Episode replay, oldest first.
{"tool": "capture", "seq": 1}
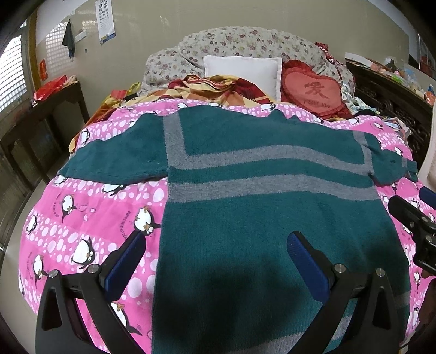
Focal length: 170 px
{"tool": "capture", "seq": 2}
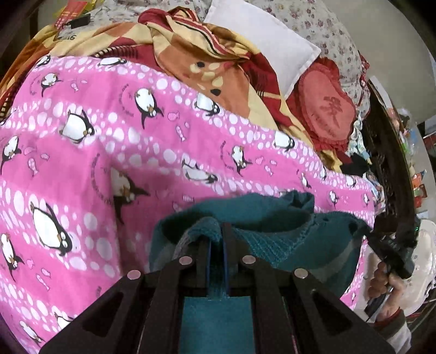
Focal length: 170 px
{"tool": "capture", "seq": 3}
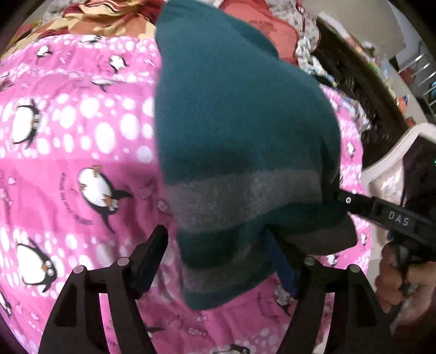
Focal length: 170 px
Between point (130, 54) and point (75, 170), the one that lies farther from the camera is point (130, 54).
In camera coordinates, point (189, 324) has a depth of 4.9 inches.
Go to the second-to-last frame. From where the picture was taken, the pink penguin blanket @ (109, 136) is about 6.4 inches away.
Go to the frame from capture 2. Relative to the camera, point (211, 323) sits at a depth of 4.6 inches.
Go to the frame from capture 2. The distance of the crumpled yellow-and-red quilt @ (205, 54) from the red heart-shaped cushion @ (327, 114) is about 19.6 inches.
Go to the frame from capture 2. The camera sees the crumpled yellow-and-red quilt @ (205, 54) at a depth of 12.7 inches.
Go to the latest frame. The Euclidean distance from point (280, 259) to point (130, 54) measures 14.4 inches.
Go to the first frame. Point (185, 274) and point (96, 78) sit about 69.8 inches from each other.
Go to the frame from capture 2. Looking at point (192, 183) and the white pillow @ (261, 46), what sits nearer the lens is point (192, 183).
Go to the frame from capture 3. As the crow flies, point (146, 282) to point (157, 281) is 3.0 inches.
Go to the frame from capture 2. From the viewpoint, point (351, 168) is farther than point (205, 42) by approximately 8.3 inches.
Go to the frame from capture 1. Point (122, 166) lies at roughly 10.4 inches from the camera.
